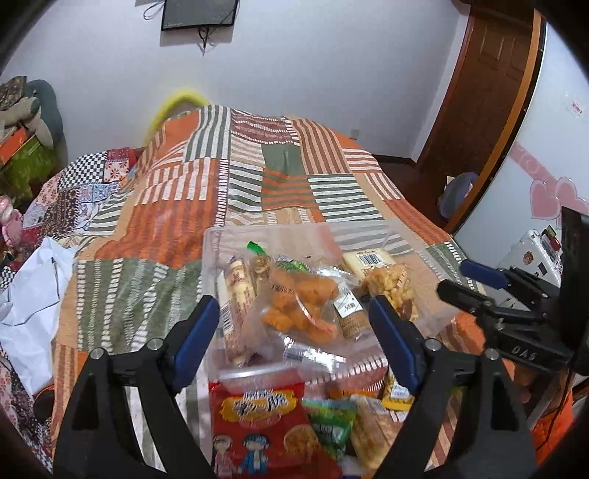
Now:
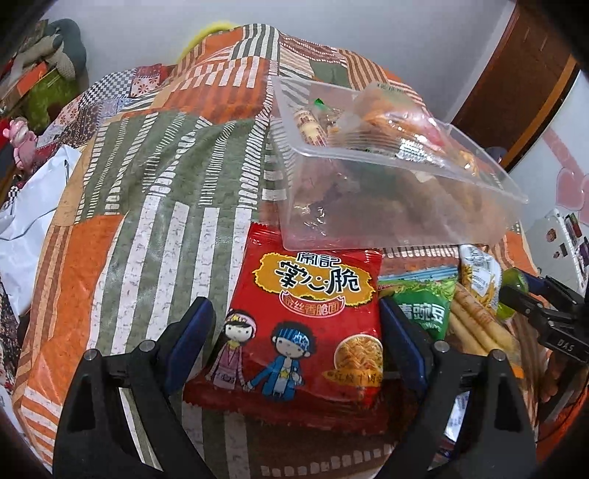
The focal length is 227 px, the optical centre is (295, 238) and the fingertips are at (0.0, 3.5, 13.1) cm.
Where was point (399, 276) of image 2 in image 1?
[318, 401]
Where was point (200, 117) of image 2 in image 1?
[157, 264]
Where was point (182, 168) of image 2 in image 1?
[151, 327]
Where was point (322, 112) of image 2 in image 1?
[254, 256]
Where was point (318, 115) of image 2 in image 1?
[250, 263]
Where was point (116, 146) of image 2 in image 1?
[96, 288]
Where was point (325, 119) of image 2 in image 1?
[255, 270]
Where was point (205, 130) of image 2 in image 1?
[162, 285]
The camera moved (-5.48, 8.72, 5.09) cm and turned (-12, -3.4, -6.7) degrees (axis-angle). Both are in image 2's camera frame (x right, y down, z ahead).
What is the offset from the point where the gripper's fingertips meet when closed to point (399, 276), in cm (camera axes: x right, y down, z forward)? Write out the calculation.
In image 1: (318, 401)
Lens distortion: too large to triangulate
Depth ≈ 14.9 cm
Right of the camera ≈ 7.5 cm
Down from the camera ≈ 2.8 cm
Offset = (right, down, depth) − fingertips = (7.5, 2.8, 14.9) − (0.0, 3.5, 13.1) = (7.5, -0.7, 1.8) cm
Between the fingers? no
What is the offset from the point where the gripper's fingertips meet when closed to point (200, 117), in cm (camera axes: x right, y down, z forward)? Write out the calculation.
In image 1: (157, 264)
Lens distortion: too large to triangulate
Depth ≈ 19.6 cm
Right of the camera ≈ -9.8 cm
Down from the camera ≈ -12.4 cm
Offset = (right, down, depth) − fingertips = (-9.8, -12.4, 19.6) − (0.0, 3.5, 13.1) = (-9.8, -15.9, 6.5) cm
Between the fingers? no
